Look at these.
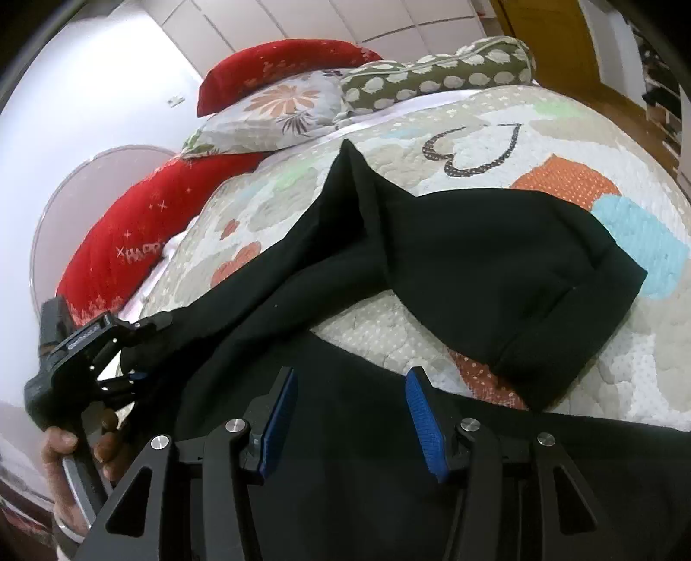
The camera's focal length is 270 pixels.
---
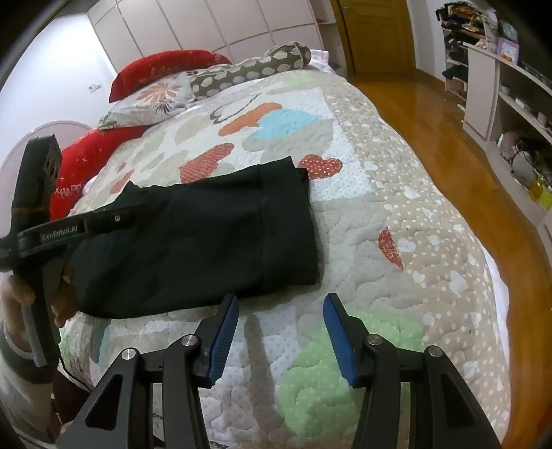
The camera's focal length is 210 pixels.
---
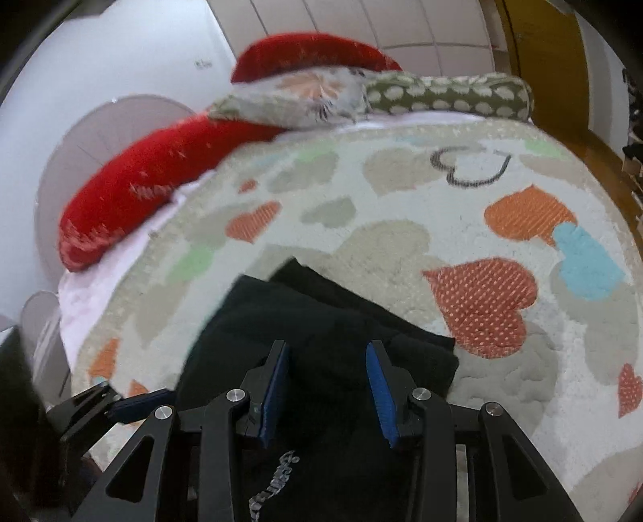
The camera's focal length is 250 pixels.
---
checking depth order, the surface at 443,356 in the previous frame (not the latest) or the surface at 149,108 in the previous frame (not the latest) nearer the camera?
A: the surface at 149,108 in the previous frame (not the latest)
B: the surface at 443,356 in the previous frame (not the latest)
B: the surface at 443,356 in the previous frame (not the latest)

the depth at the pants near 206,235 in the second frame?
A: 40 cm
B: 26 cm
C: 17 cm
C: 17 cm

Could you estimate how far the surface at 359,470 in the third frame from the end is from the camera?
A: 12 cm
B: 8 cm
A: 12 cm

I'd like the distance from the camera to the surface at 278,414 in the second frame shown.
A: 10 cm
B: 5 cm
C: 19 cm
A: 10 cm

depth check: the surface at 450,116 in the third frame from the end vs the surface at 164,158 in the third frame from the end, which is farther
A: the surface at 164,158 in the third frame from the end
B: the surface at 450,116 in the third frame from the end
A: the surface at 164,158 in the third frame from the end

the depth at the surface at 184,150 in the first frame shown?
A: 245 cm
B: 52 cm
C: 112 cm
B: 52 cm

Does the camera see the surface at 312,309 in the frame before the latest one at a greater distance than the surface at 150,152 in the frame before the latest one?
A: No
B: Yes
A: No

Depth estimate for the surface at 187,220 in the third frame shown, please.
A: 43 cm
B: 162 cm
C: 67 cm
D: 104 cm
A: 43 cm

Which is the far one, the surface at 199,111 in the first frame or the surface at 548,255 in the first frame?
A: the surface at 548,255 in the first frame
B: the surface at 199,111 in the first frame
B: the surface at 199,111 in the first frame

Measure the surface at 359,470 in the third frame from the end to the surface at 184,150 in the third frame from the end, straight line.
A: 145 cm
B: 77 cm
B: 77 cm

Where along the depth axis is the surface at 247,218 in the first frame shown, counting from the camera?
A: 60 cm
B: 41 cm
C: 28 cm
B: 41 cm

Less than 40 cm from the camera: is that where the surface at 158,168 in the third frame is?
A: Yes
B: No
B: No

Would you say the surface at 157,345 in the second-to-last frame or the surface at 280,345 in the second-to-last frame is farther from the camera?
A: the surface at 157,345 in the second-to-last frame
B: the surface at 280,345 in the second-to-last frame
A: the surface at 157,345 in the second-to-last frame

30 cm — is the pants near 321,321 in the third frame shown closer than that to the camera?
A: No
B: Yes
B: Yes

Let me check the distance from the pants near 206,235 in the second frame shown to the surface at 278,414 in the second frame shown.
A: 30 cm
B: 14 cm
B: 14 cm

